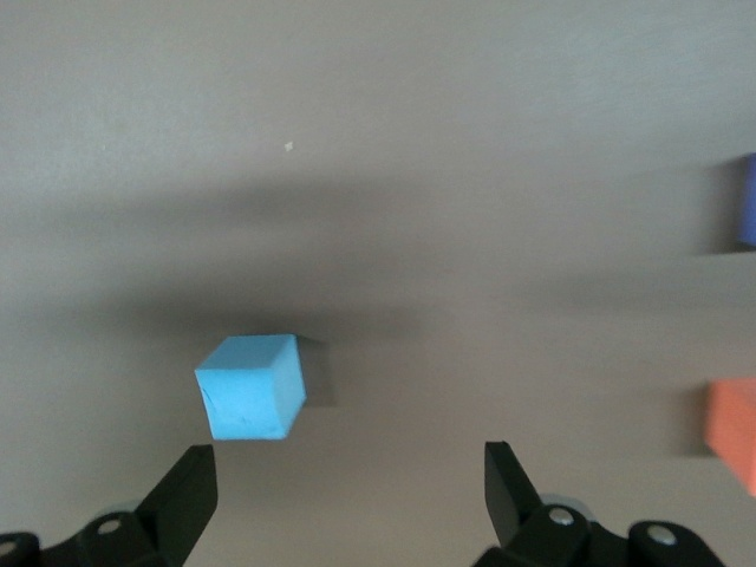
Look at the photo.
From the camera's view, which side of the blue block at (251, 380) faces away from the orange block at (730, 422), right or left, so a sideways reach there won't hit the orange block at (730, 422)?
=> left
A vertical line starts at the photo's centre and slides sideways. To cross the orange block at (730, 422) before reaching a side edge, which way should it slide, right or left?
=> right
